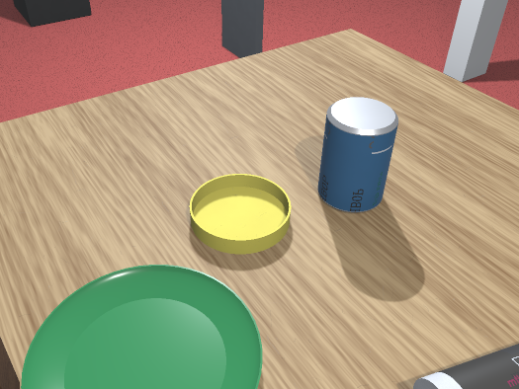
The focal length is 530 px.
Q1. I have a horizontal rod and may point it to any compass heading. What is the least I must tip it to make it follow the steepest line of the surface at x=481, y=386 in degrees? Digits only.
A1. 3

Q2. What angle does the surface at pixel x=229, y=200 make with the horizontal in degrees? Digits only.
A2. 0

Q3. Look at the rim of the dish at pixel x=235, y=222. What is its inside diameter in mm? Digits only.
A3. 105

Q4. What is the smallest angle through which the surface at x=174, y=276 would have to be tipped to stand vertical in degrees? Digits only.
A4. 63

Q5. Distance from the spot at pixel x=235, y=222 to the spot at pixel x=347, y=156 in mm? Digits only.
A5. 138

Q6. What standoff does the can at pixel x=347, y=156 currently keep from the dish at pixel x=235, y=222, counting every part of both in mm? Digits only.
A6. 43

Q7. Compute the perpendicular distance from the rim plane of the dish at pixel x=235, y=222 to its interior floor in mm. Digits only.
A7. 17

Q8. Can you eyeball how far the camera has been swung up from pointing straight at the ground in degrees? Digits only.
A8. 50

